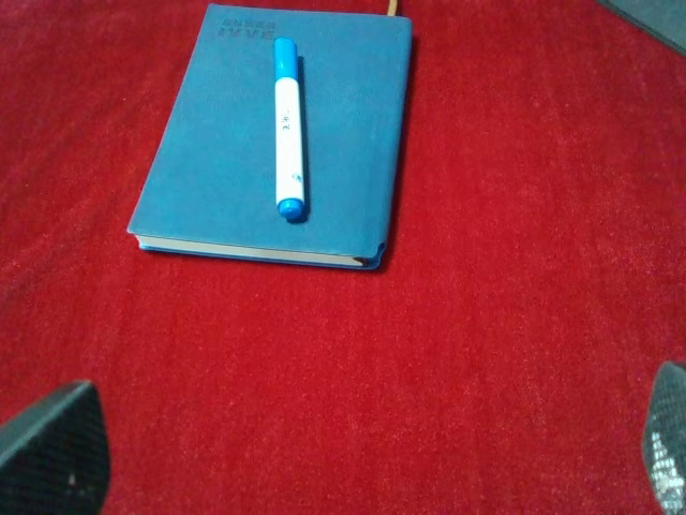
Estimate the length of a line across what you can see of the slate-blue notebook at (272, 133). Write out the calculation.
Real size ≈ 15.1 cm
Opposite edges: (167, 123), (398, 145)
Size in pixels = √((398 − 167)² + (145 − 123)²) = 232 px
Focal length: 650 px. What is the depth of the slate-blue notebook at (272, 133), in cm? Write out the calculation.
Distance = focal length × real size ÷ size in pixels = 650 × 15.1 ÷ 232 = 42.3 cm
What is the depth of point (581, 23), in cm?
48.8
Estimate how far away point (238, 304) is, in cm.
37.3
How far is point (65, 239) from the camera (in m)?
0.400
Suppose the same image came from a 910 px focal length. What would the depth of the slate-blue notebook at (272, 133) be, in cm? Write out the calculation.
Distance = focal length × real size ÷ size in pixels = 910 × 15.1 ÷ 232 = 59.2 cm
